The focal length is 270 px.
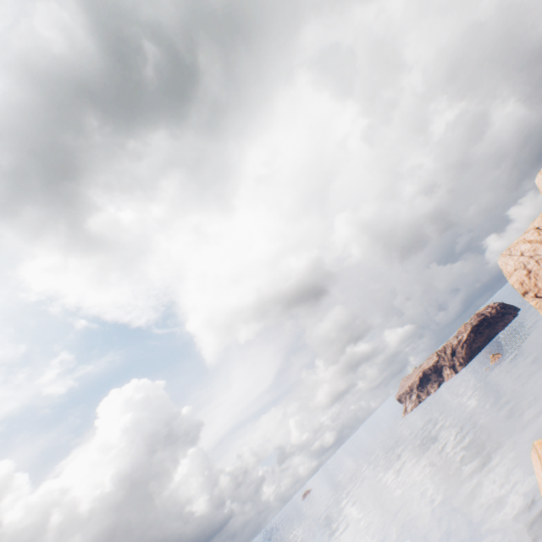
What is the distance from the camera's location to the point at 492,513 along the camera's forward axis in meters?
48.6

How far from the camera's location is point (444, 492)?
67.4 meters

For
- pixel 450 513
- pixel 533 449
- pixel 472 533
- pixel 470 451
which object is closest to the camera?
pixel 533 449

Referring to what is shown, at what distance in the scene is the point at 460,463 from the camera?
238 ft

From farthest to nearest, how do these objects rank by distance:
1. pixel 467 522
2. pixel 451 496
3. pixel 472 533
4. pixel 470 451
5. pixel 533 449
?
pixel 470 451, pixel 451 496, pixel 467 522, pixel 472 533, pixel 533 449

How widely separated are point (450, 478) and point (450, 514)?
14.6 m

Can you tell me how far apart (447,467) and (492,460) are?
64.7ft

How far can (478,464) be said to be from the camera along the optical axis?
2566 inches

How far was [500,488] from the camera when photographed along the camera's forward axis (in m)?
52.1

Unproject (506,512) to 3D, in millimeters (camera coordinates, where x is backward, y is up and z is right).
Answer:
(-46031, -41069, 40062)

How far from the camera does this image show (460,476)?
67.2 m

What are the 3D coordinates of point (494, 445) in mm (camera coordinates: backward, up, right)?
(-66250, -42545, 54553)

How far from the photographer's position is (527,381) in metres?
79.1

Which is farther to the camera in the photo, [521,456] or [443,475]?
[443,475]

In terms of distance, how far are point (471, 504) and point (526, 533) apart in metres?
18.2

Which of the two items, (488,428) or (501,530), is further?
(488,428)

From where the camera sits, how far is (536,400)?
220 ft

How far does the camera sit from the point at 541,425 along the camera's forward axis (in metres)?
57.4

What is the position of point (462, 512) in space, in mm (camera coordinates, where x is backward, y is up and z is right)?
(-55375, -49405, 39195)

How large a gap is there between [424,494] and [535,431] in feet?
116

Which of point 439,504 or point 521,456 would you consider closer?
point 521,456

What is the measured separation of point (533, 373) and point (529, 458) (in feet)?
128

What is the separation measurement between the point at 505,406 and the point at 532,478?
37.5m
